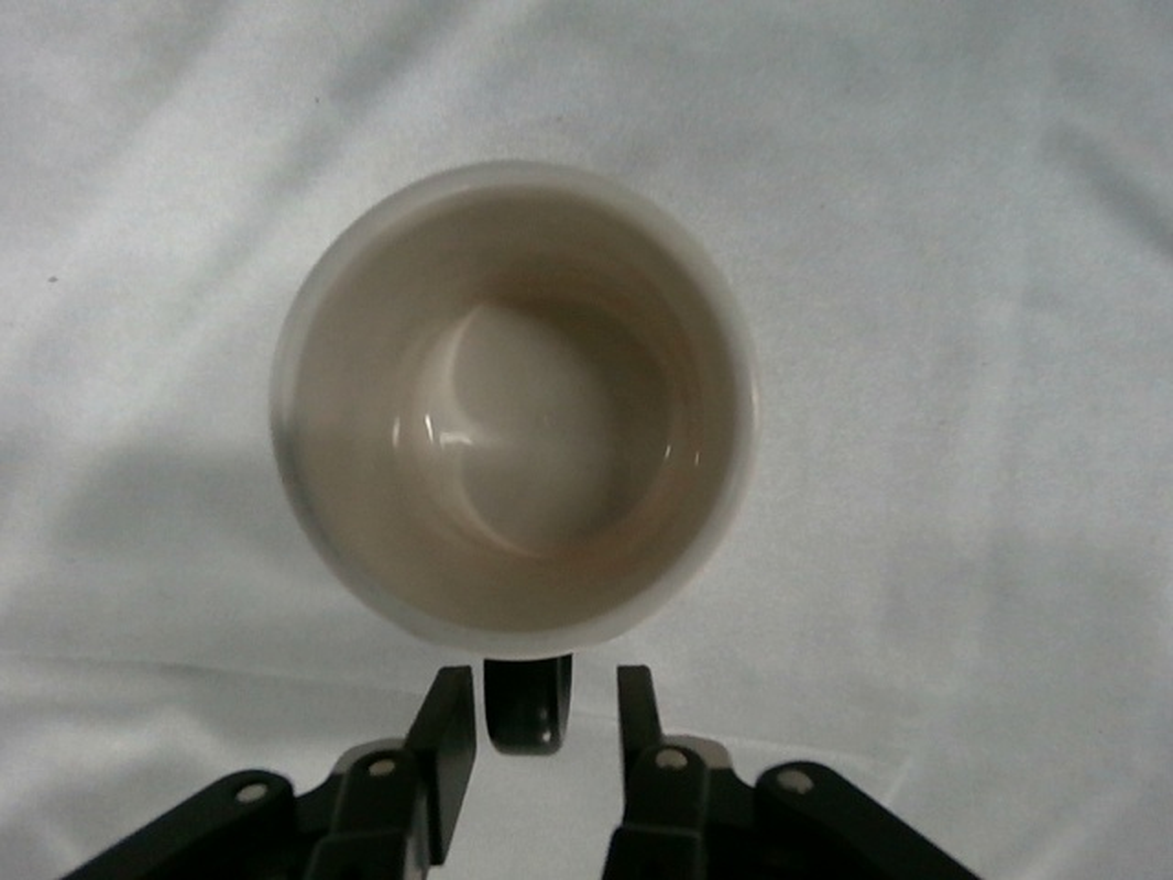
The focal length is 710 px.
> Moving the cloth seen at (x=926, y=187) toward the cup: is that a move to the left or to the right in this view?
left
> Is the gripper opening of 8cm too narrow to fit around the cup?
yes
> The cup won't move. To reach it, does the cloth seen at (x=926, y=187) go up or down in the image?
down
